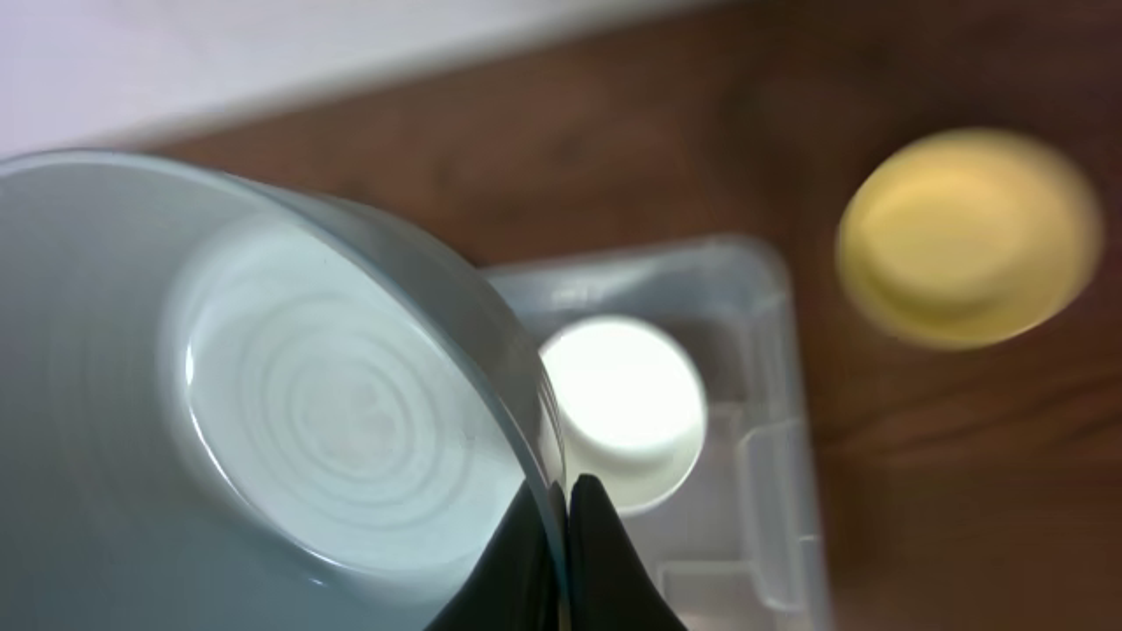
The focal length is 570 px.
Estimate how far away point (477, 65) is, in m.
0.463
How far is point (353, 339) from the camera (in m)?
0.132
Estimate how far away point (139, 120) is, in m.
0.554
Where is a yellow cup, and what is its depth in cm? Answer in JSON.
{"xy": [972, 230], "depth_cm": 34.8}
